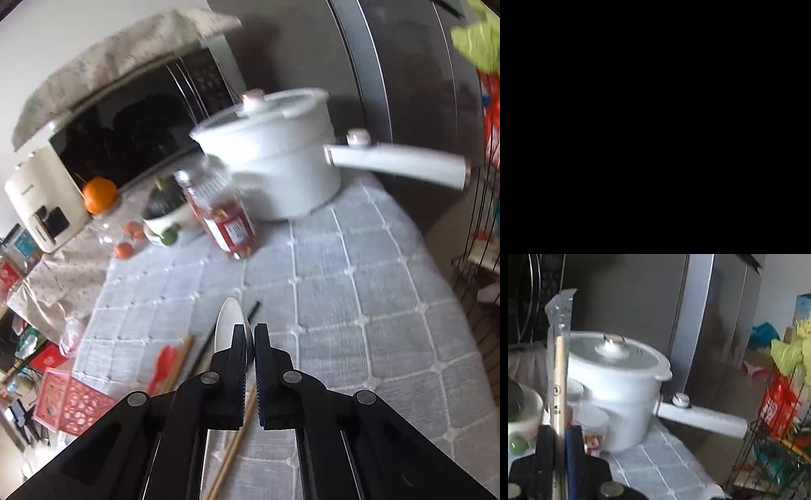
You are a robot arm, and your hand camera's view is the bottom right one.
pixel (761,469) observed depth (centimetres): 61
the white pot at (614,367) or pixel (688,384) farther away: pixel (688,384)
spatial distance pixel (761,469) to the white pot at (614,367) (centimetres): 41
